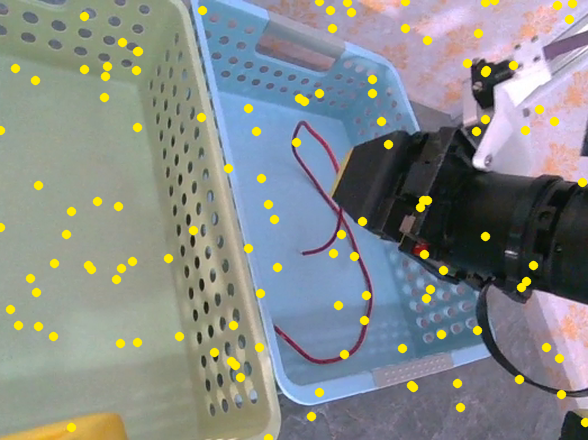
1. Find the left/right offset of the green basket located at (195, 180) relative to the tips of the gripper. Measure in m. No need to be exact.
0.09 m left, more or less.
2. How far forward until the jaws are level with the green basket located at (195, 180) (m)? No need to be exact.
The green basket located at (195, 180) is 0.20 m ahead.
